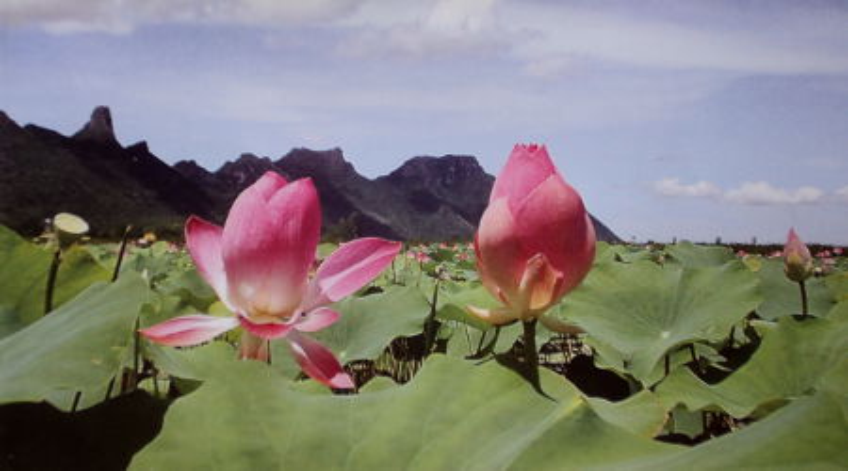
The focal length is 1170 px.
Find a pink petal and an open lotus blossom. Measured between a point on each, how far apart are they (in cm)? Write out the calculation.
Pink petal: pixel (272, 243), depth: about 82.2 cm
Open lotus blossom: pixel (276, 276), depth: about 83.5 cm
Offset across the image: about 2.3 cm
Depth offset = 83.5 - 82.2 = 1.3 cm
Distance = sqrt(offset across the image^2 + depth offset^2) = sqrt(2.3^2 + 1.3^2) = 2.6 cm
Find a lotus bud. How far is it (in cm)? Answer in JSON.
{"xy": [532, 238], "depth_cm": 81.2}
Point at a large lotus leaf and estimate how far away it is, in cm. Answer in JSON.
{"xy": [660, 308], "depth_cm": 159.9}
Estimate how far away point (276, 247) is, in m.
0.82
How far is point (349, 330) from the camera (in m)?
1.57
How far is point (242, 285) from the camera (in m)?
0.84
